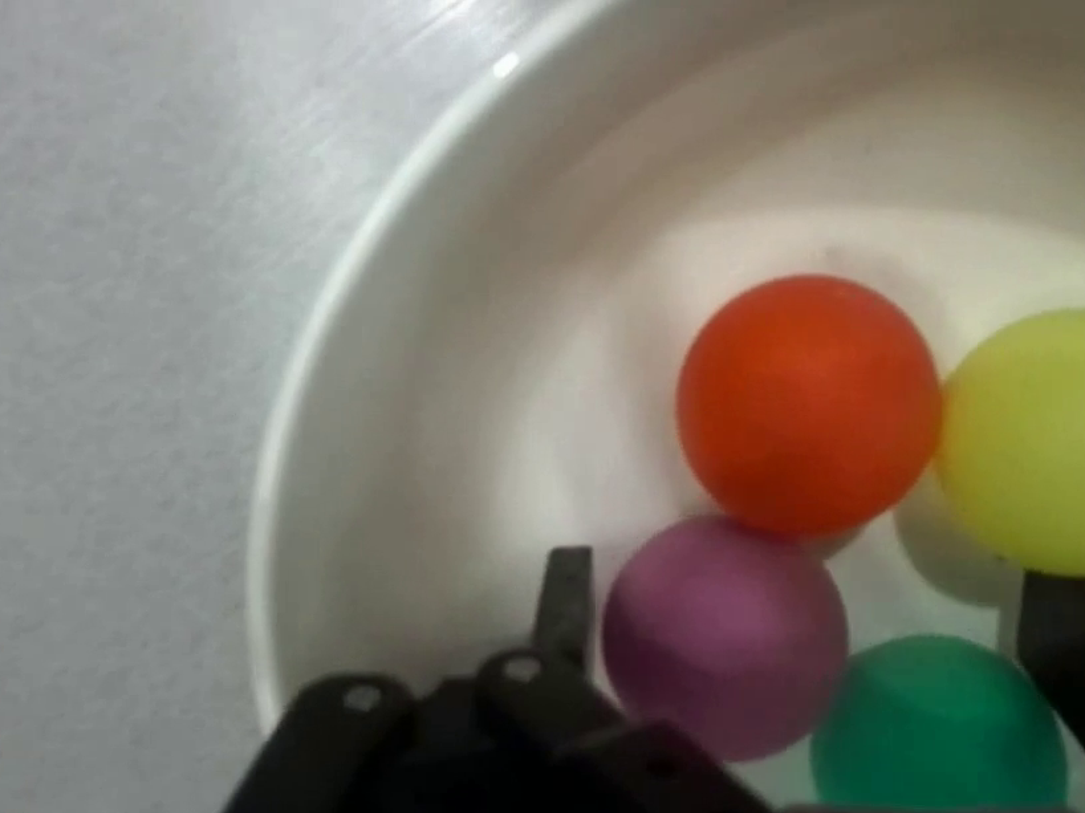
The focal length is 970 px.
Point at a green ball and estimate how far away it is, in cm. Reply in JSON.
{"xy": [939, 724], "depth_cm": 14.4}
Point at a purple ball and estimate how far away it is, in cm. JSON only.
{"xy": [726, 638], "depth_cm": 14.4}
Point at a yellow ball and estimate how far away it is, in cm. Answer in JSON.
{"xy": [1083, 442], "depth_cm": 13.1}
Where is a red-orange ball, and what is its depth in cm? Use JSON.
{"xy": [809, 406], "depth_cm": 13.5}
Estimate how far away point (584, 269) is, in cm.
15.2
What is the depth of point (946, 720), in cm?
14.4
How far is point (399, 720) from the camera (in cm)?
10.9
